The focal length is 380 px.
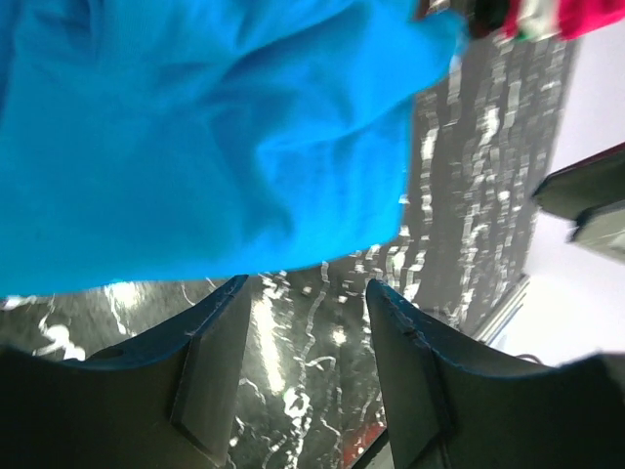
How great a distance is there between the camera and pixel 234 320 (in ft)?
0.393

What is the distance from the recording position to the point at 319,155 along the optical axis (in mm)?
184

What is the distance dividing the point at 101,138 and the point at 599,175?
19.1 cm

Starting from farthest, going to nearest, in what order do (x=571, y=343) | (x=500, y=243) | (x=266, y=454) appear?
(x=571, y=343)
(x=500, y=243)
(x=266, y=454)

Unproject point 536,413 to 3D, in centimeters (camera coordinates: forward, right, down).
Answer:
(4.5, 2.7, 2.1)

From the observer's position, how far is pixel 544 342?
82.0cm

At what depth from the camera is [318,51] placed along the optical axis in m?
0.143

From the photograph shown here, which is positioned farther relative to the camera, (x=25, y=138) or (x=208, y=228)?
(x=208, y=228)

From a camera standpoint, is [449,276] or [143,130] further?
[449,276]

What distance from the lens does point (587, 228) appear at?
0.125 metres

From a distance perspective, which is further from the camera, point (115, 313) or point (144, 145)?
point (115, 313)

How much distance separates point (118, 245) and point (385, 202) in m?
0.140

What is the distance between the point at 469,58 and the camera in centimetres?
33.6

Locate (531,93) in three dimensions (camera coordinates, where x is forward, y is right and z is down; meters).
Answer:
(0.466, 0.270, -0.179)

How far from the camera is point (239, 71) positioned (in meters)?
0.146

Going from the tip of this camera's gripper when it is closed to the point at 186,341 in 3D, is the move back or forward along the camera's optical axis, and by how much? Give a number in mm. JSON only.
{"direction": "back", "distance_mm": 66}

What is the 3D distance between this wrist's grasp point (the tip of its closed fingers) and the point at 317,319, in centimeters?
16.2

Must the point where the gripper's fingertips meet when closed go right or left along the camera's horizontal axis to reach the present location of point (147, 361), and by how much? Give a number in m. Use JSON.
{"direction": "left", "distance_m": 0.028}

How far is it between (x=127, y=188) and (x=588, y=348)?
0.899m

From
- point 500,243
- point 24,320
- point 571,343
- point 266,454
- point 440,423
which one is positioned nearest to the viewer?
point 440,423

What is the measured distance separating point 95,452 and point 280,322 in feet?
0.740

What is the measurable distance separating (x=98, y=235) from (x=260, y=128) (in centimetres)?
7.6

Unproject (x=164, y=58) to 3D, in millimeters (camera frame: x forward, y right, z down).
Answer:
(134, -53, -64)

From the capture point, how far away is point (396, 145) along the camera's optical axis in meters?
0.213

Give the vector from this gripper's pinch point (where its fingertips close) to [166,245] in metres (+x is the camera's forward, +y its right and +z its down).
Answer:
(0.012, -0.061, -0.016)

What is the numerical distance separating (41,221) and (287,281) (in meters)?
0.156

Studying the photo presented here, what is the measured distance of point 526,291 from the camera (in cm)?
79.5
